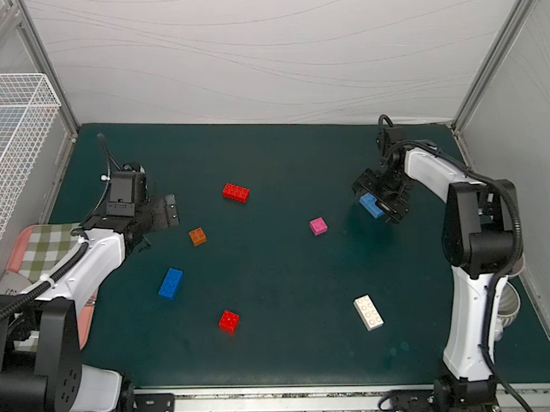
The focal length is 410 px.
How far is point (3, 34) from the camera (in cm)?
87.3
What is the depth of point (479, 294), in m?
0.611
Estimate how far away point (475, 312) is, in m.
0.621
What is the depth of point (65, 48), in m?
1.051
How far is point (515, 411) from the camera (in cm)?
72.5
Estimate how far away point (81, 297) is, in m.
0.506
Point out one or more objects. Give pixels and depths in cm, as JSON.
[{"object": "red sloped lego brick", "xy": [239, 194], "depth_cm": 106.5}]
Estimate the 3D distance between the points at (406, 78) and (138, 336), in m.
0.967
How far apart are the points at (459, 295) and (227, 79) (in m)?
0.777
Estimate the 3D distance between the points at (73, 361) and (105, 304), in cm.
46.2
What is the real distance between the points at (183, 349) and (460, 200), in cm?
60.1
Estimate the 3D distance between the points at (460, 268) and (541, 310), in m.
0.510
